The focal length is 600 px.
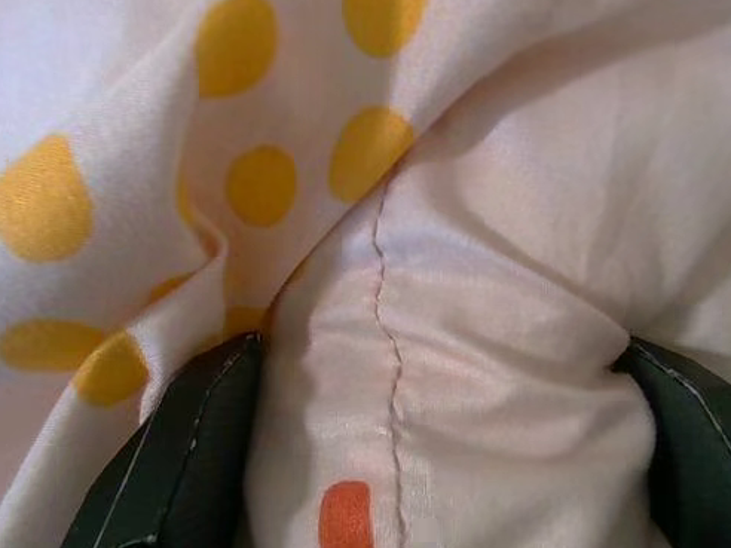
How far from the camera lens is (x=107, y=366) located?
0.281 ft

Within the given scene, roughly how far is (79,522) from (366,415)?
3.7cm

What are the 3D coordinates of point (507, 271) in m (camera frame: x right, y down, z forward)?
(0.021, 0.000, 0.089)

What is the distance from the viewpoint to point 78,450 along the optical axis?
0.283 feet

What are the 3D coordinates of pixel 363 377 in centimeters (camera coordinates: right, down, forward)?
(0.0, 1.5, 8.8)

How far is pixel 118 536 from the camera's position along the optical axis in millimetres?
65

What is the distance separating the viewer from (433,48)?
0.087 m

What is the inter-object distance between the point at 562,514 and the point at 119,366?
0.210 feet

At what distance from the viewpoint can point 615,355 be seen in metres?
0.093

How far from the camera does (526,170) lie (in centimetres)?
9.1

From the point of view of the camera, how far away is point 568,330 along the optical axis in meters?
0.088

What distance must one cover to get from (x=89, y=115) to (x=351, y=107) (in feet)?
0.136

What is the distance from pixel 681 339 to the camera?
0.099m

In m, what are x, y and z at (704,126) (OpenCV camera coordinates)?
(0.054, -0.023, 0.092)

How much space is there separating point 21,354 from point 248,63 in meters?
0.052

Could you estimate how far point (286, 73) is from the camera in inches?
3.28

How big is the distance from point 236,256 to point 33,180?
3.0 centimetres
